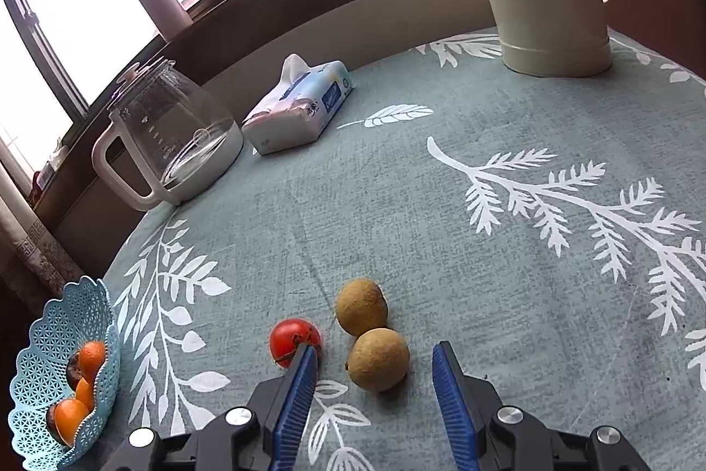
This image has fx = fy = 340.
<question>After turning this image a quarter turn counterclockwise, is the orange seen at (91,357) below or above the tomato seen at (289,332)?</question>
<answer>Below.</answer>
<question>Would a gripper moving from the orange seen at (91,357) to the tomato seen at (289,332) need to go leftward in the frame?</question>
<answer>No.</answer>
